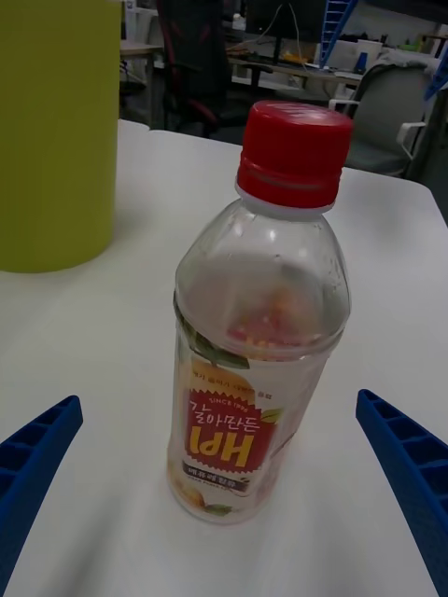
viewer distance to the bottle near 257,317: 12 cm
the spot at pixel 36,143 z distance from camera: 29 cm
